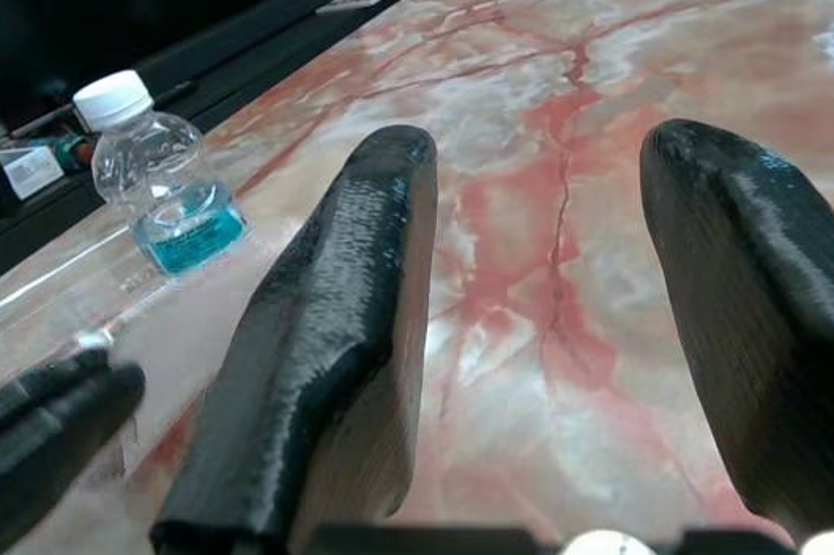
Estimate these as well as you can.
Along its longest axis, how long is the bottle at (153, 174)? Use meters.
0.098
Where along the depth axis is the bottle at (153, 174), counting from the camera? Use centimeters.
30.6
